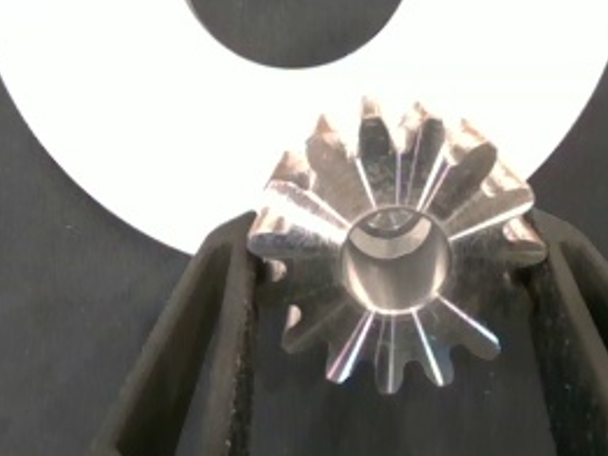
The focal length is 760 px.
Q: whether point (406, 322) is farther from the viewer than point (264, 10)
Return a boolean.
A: False
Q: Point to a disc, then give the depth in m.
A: (78, 61), 0.166 m
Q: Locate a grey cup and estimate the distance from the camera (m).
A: I can't answer that: there isn't a grey cup in the photo.
